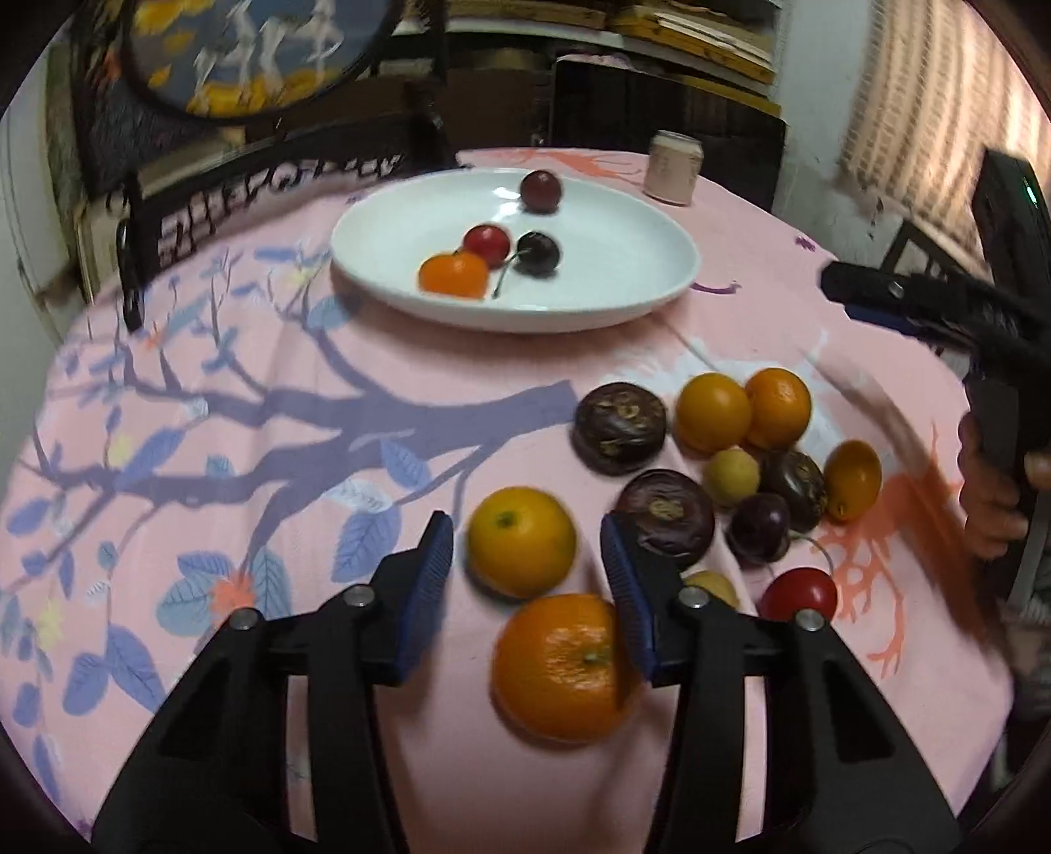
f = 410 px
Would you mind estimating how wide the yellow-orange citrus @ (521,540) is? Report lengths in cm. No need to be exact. Approx. 3 centimeters.
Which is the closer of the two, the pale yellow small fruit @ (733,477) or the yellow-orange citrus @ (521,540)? The yellow-orange citrus.
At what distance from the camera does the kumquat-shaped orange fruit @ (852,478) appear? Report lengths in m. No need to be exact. Approx. 0.14 meters.
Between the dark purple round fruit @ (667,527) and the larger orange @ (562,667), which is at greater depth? The dark purple round fruit.
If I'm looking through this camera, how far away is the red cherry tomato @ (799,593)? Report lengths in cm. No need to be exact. Approx. 11 centimeters.
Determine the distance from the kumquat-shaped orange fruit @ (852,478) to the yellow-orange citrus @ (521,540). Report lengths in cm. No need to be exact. Approx. 15 centimeters.
